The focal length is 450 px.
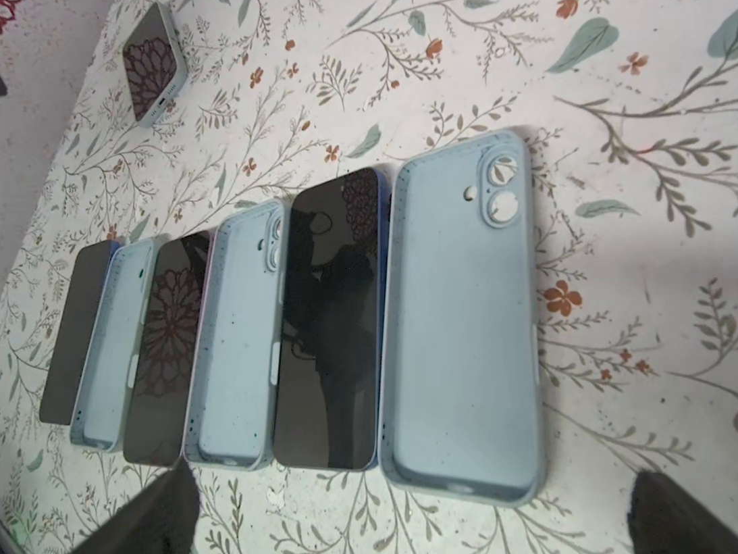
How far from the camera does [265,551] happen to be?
25.2 cm

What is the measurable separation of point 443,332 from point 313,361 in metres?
0.077

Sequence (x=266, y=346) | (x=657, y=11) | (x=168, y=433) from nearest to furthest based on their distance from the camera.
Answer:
(x=657, y=11)
(x=266, y=346)
(x=168, y=433)

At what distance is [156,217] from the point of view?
1.363ft

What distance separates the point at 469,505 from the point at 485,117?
0.170 m

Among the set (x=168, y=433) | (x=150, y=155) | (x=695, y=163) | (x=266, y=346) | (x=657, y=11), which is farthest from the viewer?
(x=150, y=155)

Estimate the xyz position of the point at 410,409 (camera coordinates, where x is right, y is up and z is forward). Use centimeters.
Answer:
(2.0, -5.7, 21.5)

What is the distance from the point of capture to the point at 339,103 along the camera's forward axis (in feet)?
0.984

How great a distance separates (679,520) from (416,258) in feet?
0.547

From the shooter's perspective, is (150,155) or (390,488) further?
(150,155)

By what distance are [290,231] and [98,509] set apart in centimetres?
23.9

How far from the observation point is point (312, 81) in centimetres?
32.3

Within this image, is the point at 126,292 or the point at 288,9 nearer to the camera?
the point at 288,9

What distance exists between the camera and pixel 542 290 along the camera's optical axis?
18.8cm

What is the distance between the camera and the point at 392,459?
0.215m

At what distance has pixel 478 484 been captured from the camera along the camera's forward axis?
0.620 ft

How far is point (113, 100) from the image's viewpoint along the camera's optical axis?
547 millimetres

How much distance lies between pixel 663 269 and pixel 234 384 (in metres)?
0.242

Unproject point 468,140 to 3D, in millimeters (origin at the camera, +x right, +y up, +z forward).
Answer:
(53, 66, 226)

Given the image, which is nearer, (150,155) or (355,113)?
(355,113)

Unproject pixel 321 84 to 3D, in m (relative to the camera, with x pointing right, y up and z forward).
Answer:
(-0.032, 0.128, 0.316)

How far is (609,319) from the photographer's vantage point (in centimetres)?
16.9

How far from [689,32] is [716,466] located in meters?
0.159
